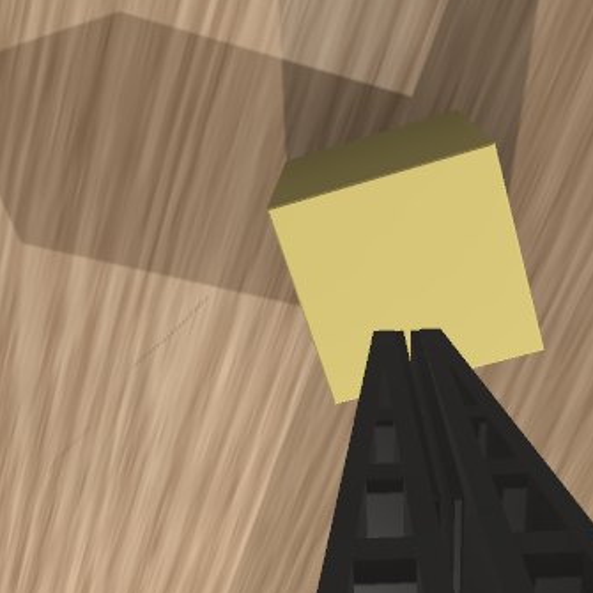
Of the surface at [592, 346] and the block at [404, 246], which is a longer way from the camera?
the surface at [592, 346]
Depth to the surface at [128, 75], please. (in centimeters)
16.8 centimeters
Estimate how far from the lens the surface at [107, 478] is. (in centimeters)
21.7 centimeters
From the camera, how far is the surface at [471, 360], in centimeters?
14.2 centimeters
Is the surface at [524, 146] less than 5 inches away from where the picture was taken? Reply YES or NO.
NO
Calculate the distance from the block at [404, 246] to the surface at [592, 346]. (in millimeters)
87 millimeters
